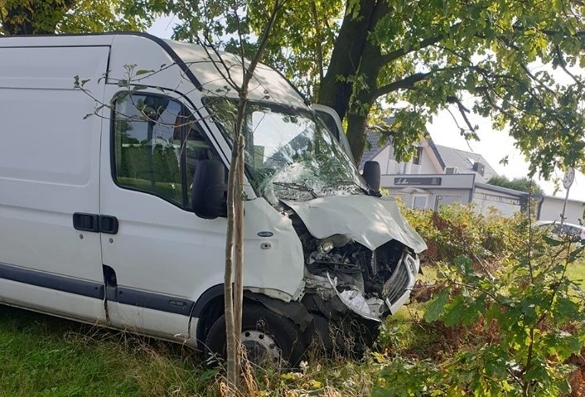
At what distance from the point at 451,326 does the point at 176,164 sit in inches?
96.6

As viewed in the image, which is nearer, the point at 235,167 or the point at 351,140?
the point at 235,167

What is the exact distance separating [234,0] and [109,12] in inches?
405

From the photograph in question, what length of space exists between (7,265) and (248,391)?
286 centimetres

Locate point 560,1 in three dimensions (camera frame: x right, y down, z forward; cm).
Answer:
(254, -187, 467)

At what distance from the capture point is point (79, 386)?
3.75 m

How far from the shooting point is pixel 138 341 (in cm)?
427

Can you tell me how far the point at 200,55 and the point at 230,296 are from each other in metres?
2.37

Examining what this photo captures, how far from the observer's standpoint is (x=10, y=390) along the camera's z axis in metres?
3.67

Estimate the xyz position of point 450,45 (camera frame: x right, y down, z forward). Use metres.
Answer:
(1.72, -1.66, 5.35)

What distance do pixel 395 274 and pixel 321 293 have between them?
869 millimetres

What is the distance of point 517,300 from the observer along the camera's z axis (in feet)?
8.53

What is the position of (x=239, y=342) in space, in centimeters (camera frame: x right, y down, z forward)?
(-35, 95, 323)

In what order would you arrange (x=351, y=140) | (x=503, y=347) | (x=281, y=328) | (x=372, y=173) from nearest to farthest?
(x=503, y=347)
(x=281, y=328)
(x=372, y=173)
(x=351, y=140)

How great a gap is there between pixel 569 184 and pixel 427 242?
18.2ft

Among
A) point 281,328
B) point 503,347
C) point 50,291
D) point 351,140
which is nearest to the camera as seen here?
point 503,347

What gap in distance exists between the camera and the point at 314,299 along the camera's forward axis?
3826 mm

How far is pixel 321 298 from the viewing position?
3.82 meters

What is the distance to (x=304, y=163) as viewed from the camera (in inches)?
178

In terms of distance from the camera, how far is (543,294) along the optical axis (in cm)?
254

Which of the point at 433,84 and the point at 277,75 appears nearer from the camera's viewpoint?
the point at 277,75

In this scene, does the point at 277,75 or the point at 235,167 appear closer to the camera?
the point at 235,167

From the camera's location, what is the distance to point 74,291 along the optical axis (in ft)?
14.4
